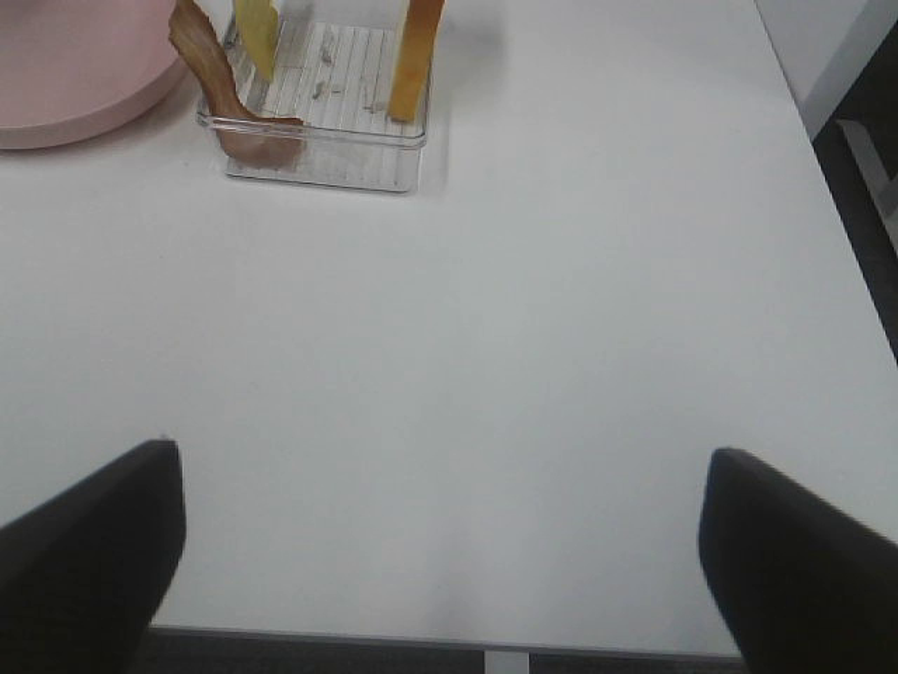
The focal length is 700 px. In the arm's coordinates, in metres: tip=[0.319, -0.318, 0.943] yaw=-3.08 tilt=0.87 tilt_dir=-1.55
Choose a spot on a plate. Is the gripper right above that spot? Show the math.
Plate: at (86, 63)
Spot straight below the gripper: (412, 620)
Error right in the image ≈ -0.212 m
Error up in the image ≈ 0.325 m
Image right, in the arm's axes = (cos(yaw), sin(yaw)) = (cos(-3.08), sin(-3.08)) = (-0.998, -0.062)
Image up, in the arm's axes = (-sin(yaw), cos(yaw)) = (0.062, -0.998)
Move = error right × image right + error up × image up = -0.212 × (-0.998, -0.062) + 0.325 × (0.062, -0.998) = (0.232, -0.311) m
New position = tip + move = (0.319, -0.318) + (0.232, -0.311) = (0.551, -0.629) m
Length of the move = √(0.232² + (-0.311)²) = 0.388 m
Lined up (within 0.02 m)? 0.388 ≥ 0.02, so no
